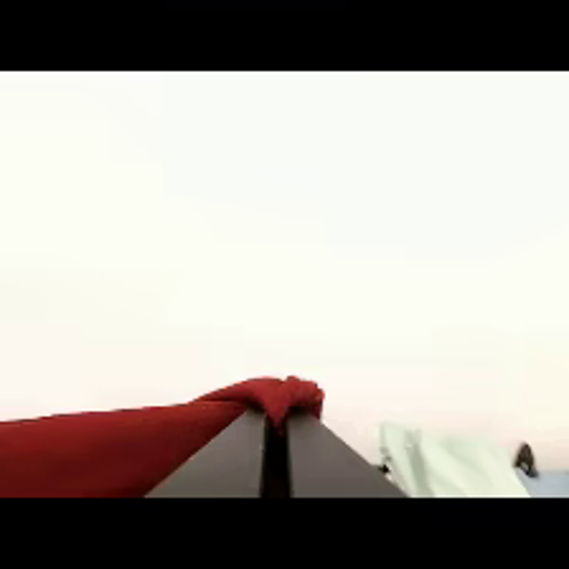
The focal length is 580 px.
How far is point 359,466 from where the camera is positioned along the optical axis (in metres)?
0.12

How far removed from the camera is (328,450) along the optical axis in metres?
0.12

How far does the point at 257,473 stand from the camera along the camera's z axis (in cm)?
11.4

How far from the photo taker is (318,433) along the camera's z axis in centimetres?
13.3
